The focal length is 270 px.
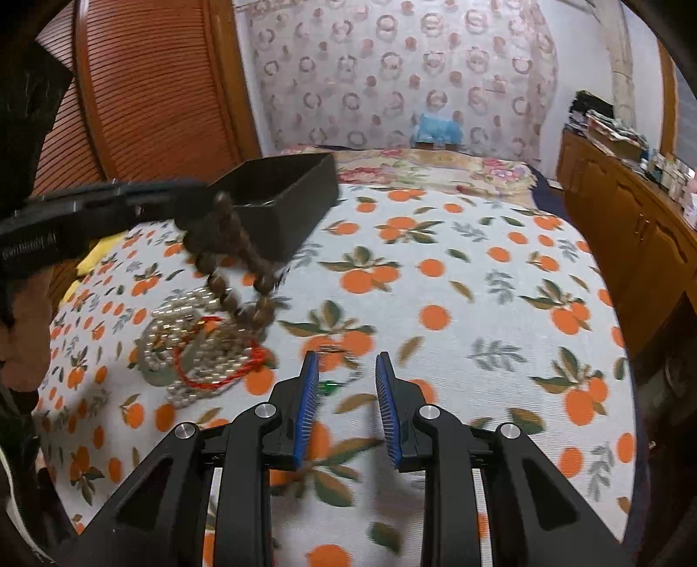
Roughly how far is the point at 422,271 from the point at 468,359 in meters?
0.080

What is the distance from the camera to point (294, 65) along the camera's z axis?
4.922ft

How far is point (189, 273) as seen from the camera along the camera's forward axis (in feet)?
0.797

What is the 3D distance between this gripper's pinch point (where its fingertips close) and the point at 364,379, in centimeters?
2.4

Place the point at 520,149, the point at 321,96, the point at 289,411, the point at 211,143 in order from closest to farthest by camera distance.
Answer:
the point at 289,411 → the point at 211,143 → the point at 520,149 → the point at 321,96

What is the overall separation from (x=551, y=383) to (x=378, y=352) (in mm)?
113

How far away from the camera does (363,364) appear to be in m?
0.154

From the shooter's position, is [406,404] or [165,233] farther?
[165,233]

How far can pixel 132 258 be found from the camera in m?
0.296

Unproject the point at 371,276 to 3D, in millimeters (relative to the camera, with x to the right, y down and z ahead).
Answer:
(18, -13, 205)

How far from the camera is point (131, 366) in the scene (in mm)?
168

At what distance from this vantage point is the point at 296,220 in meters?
0.226

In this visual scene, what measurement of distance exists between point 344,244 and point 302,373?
15.7 cm

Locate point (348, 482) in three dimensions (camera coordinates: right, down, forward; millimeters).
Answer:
(0, 92, 108)

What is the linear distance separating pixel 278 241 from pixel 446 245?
0.142 m

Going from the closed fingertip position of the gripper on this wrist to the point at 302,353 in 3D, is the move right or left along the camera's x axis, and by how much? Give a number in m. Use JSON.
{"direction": "left", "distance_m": 0.029}

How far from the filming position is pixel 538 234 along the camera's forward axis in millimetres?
217

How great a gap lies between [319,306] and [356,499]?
129mm

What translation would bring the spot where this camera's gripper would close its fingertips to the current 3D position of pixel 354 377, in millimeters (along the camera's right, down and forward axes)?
(3, 11, 20)

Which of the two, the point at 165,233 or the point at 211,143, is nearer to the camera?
the point at 165,233

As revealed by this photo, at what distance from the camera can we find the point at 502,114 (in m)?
1.336

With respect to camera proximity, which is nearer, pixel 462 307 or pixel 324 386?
pixel 324 386

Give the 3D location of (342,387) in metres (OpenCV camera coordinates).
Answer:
(-0.003, 0.053, 0.146)

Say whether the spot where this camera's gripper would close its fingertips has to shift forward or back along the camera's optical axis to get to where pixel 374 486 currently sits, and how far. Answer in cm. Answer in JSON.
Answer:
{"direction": "back", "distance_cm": 2.4}

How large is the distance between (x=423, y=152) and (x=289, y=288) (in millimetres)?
1273

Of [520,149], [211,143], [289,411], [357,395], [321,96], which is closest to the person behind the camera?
[289,411]

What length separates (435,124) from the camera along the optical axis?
1.581 m
